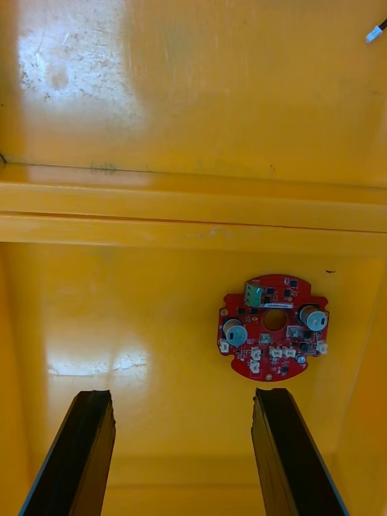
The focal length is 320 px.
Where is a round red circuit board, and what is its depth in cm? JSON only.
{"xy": [276, 341], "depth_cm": 25.6}
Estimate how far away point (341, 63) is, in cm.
20.7
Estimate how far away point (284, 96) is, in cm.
21.2
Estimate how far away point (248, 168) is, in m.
0.23
